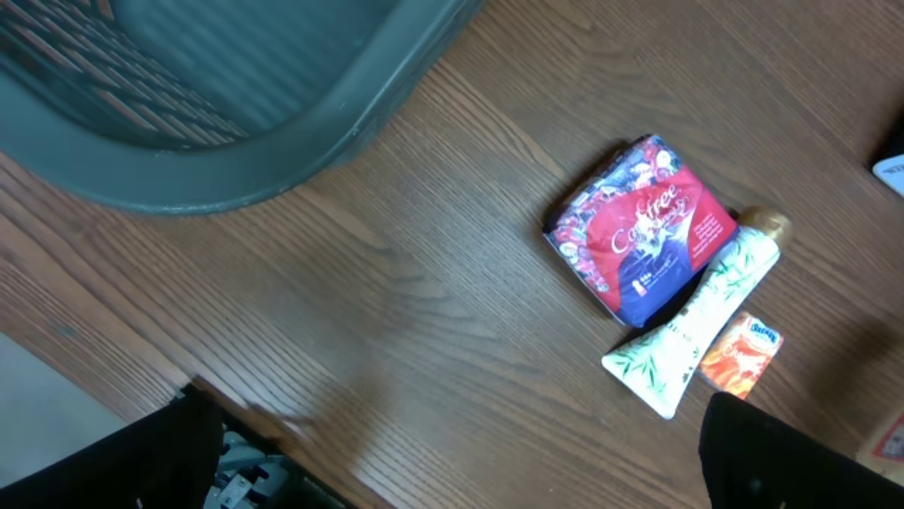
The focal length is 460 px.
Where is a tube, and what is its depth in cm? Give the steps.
Location: (654, 362)
Endpoints: (634, 391), (783, 215)
Apparent span = √((783 - 634)² + (391 - 215)²) = 231 px
True span ≈ 21.7 cm
Distance from the camera = focal length · true span / apparent span = 460 · 21.7 / 231 = 43.2 cm
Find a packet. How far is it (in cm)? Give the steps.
Location: (641, 226)
Endpoints: (584, 281), (695, 177)
Apparent span = √((695 - 584)² + (281 - 177)²) = 152 px
True span ≈ 13.2 cm
Distance from the camera = focal length · true span / apparent span = 460 · 13.2 / 152 = 39.9 cm
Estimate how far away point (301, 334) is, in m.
0.408
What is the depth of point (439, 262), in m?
0.421
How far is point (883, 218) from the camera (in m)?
0.477
